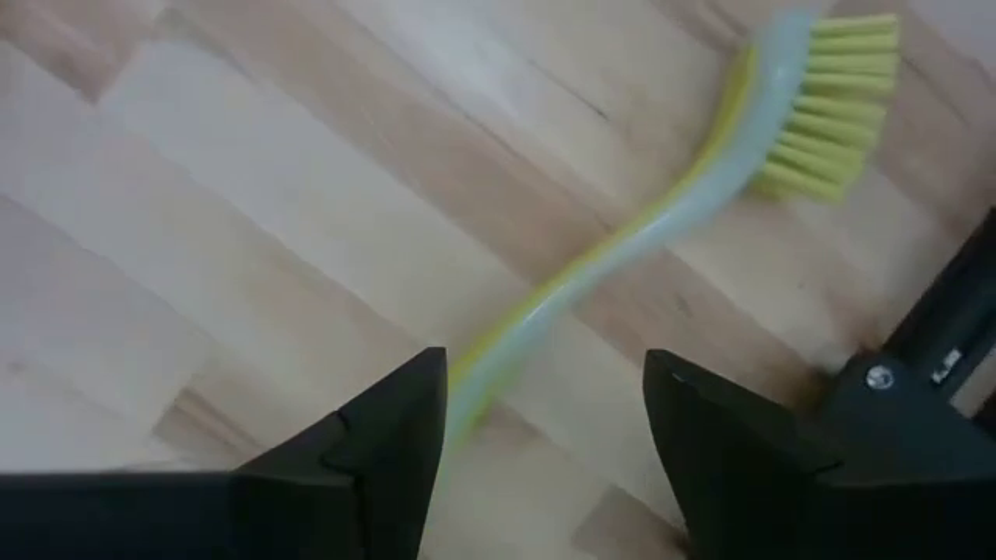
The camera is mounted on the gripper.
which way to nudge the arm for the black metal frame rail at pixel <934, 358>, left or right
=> right
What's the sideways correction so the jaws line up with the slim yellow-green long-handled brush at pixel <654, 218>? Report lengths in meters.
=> right 0.046
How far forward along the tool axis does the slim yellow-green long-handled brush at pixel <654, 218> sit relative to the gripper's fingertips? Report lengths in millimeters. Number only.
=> 86
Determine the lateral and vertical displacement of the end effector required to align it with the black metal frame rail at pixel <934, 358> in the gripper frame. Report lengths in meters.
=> right 0.160, down 0.042
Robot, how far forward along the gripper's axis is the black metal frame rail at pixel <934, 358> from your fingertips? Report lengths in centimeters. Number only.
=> 8.0
